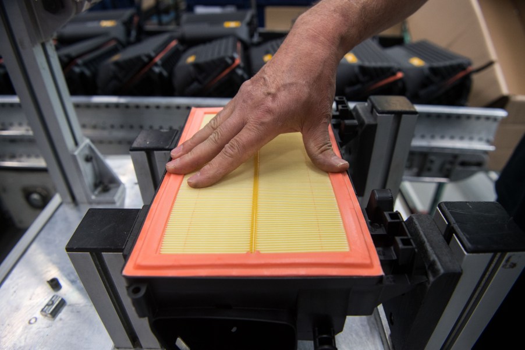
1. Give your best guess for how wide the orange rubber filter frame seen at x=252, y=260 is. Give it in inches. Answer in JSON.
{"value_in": 7.4}
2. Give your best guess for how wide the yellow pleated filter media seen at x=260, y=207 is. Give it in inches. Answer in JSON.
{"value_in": 6.2}
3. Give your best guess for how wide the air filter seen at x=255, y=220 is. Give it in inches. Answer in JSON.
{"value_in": 7.7}
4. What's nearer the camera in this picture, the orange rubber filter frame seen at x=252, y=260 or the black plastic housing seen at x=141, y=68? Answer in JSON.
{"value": "orange rubber filter frame"}
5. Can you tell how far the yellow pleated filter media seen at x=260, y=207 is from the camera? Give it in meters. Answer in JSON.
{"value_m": 0.371}
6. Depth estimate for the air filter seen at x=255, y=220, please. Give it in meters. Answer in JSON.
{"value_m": 0.357}
